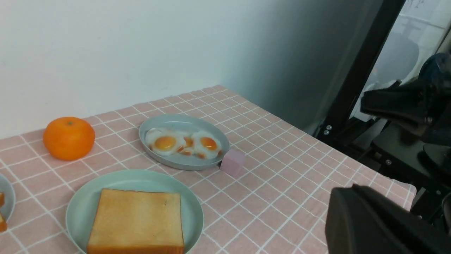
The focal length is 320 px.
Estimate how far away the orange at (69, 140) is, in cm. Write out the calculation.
True span ~ 7.1 cm
Endpoints: (69, 116), (69, 160)
Span in pixels = 160 - 116 = 44 px
Depth = focal length * true span / span in pixels = 320 * 7.1 / 44 = 51.6 cm
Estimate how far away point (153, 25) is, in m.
0.66
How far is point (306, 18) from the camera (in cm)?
113.0
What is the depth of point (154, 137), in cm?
66.1
